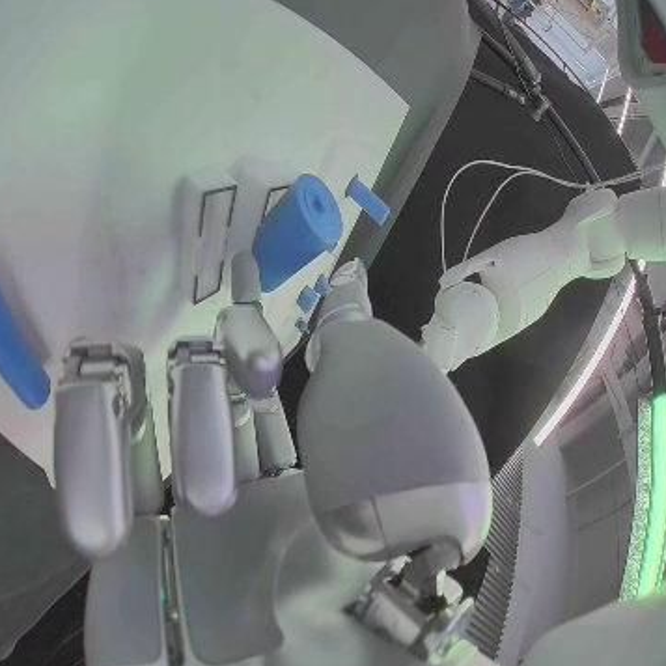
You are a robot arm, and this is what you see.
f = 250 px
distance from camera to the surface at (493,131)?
about 0.509 meters
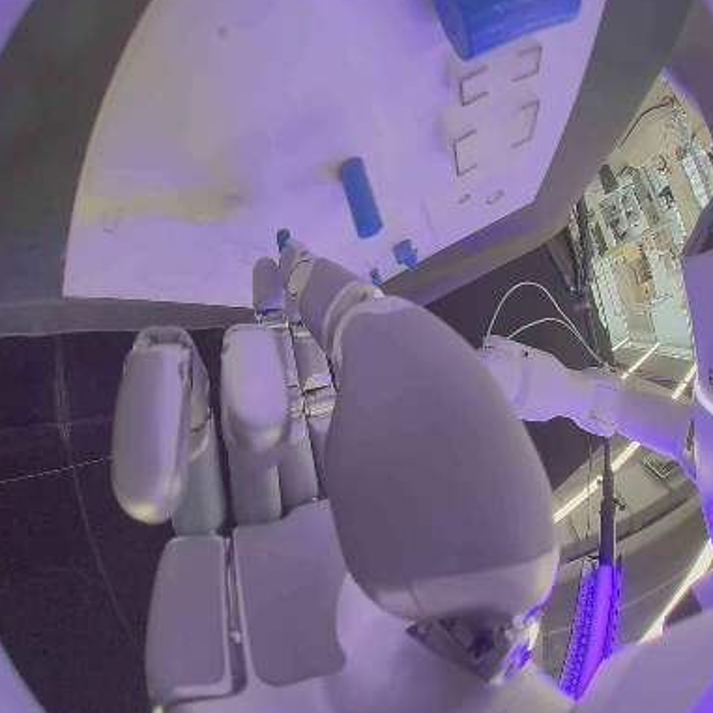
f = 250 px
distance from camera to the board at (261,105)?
about 0.096 meters
